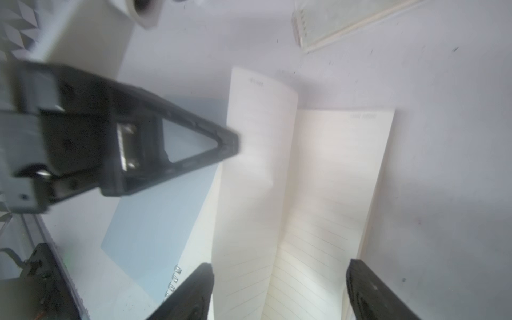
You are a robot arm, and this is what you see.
Question: Must the jaws be moved left so they line up with the page at <340, 140>? True or false?
Answer: False.

Question: Question for the scene: gripper goes 0.2 m ahead in its facing direction — is the page at <340, 140> still beyond it? True or false?
Answer: False.

